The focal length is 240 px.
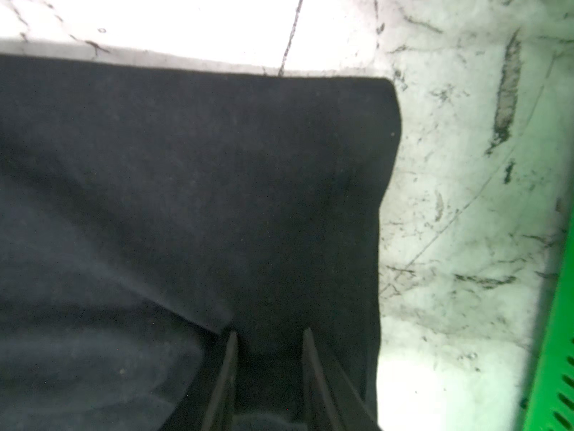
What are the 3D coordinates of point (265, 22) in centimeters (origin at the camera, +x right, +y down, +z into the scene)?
(-0.8, -6.6, 8.7)

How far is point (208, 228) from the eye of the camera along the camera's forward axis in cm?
8.8

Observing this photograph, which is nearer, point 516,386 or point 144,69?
point 144,69

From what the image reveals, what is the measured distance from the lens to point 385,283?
4.18 inches

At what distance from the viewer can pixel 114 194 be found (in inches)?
3.22

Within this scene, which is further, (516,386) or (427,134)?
(516,386)

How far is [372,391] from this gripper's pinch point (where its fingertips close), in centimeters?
4.7

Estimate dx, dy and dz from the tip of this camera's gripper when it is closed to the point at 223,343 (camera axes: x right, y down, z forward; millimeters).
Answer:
(-17, -7, -12)

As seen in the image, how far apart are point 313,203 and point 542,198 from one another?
10.7 cm

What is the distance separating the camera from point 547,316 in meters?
0.12

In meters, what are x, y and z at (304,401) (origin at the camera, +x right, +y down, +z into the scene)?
(0.006, 0.066, 0.094)

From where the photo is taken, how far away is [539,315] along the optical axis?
4.79 inches

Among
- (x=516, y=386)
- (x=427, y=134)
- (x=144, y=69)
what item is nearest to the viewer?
(x=144, y=69)

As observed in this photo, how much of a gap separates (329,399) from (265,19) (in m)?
0.12

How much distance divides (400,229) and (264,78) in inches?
3.07

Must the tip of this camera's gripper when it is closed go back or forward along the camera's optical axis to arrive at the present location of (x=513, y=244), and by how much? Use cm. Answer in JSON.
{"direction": "forward", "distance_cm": 1.9}

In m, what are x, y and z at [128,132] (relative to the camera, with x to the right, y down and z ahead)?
(-0.056, -0.027, 0.081)

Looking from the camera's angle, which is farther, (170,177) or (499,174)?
(499,174)

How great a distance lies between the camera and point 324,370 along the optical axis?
7.4 cm

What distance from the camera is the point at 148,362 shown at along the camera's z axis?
0.09 m

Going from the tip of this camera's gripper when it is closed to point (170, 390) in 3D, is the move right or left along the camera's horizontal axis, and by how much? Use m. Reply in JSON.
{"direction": "left", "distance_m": 0.041}

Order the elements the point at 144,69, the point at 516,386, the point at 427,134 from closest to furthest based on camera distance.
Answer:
the point at 144,69, the point at 427,134, the point at 516,386

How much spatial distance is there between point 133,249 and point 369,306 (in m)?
0.09

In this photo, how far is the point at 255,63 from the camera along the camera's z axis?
8.8 cm

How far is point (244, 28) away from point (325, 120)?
4.3cm

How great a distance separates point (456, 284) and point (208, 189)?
0.371ft

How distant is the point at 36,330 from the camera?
3.27 inches
